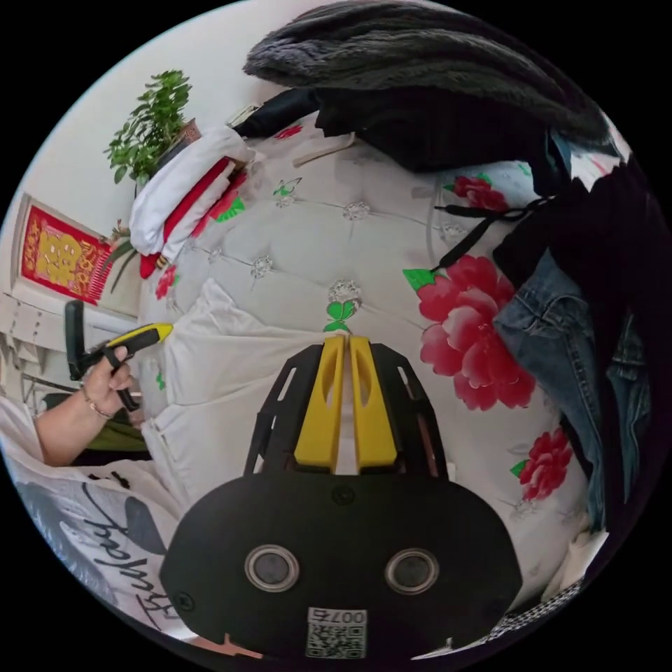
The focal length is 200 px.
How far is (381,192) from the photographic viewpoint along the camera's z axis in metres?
0.193

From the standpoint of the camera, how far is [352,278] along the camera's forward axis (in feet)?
0.592

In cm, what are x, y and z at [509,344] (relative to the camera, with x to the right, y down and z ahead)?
(12.8, 0.2, 11.1)

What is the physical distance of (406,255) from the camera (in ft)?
0.560

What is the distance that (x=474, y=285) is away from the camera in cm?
14.8

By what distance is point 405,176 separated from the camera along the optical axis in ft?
0.629

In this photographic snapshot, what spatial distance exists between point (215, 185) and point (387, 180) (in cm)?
30.5

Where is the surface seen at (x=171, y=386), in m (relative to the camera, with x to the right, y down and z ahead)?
(-0.238, 0.065, 0.227)

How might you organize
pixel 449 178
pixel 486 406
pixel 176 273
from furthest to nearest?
pixel 176 273 → pixel 449 178 → pixel 486 406

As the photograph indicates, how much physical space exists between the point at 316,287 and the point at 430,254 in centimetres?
11.6

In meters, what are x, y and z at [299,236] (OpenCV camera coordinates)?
(-0.041, -0.121, 0.209)

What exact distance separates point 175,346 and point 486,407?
0.380m

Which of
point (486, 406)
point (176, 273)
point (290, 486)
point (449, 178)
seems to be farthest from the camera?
point (176, 273)

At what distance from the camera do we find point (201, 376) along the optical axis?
211 mm

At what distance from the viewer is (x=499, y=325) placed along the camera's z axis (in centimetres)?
11.1

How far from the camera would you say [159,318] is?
0.273 meters

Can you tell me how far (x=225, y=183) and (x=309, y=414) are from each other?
0.424 m

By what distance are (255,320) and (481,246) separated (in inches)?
9.71

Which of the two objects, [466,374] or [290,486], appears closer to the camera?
[290,486]

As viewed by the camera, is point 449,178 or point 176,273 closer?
point 449,178

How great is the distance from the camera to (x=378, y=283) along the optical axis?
6.81 inches

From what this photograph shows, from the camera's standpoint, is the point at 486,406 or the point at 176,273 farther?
the point at 176,273

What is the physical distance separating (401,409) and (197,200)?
443 mm
